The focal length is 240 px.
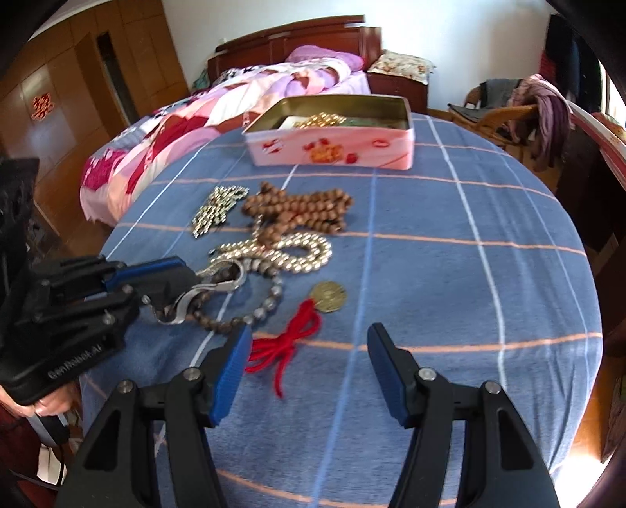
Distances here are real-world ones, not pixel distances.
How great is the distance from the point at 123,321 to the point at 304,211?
0.483 ft

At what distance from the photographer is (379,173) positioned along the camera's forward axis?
0.757 ft

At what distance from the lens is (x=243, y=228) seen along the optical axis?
20.9 centimetres

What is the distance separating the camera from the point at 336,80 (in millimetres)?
1175

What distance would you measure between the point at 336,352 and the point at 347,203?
0.380 feet

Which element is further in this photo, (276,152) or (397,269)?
(276,152)

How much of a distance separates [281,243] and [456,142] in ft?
0.93

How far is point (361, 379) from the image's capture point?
0.376 feet

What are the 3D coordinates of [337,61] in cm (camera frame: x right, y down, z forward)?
(23.2, -148.0, 124.9)

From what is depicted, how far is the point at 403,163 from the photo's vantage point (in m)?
0.23

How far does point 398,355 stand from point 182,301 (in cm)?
13.2

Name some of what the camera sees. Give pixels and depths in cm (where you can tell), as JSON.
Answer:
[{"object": "brass coin charm", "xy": [329, 297], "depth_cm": 15.1}, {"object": "red cord", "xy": [289, 347]}, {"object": "blue checked cloth", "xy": [450, 273], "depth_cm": 14.4}]

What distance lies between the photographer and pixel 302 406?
109 mm

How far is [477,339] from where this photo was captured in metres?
0.11

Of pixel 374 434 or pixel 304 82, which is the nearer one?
pixel 374 434

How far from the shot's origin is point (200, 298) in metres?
0.16

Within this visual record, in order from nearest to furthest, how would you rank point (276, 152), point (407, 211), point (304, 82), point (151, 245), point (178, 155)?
point (407, 211), point (151, 245), point (276, 152), point (178, 155), point (304, 82)

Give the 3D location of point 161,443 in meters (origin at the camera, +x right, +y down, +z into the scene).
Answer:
(-0.090, 0.111, 0.098)
